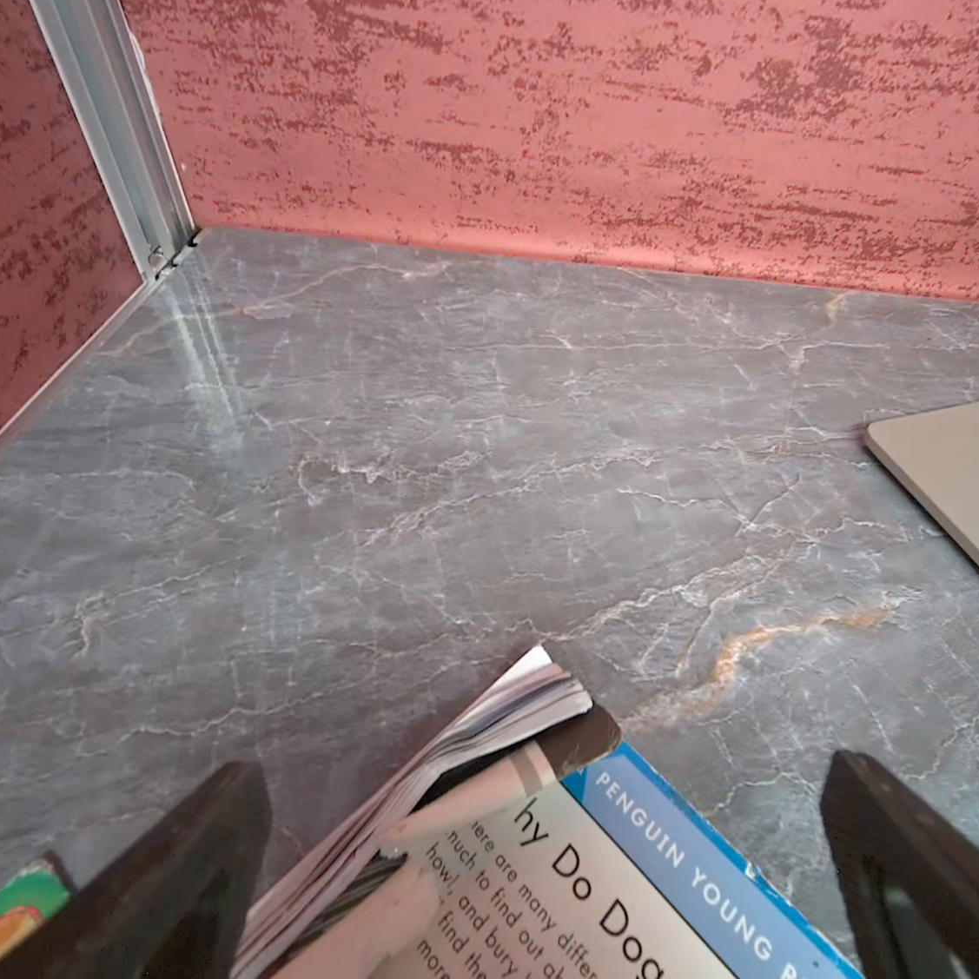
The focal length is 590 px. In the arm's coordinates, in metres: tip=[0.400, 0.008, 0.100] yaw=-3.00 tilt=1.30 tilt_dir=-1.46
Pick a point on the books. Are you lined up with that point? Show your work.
Books: at (620, 893)
Where the gripper would land if lowered straight down: (519, 911)
Offset right in the image ≈ 0.027 m
Offset up in the image ≈ 0.004 m
Image right, in the arm's axes = (cos(yaw), sin(yaw)) = (cos(-3.00), sin(-3.00)) = (-0.990, -0.141)
Image up, in the arm's axes = (-sin(yaw), cos(yaw)) = (0.141, -0.990)
Move = offset right × image right + offset up × image up = 0.027 × (-0.990, -0.141) + 0.004 × (0.141, -0.990) = (-0.026, -0.008) m
New position = tip + move = (0.400, 0.008) + (-0.026, -0.008) = (0.374, 0.000) m
Distance to move = √((-0.026)² + (-0.008)²) = 0.027 m
Lined up (within 0.02 m)? 0.027 ≥ 0.02, so no
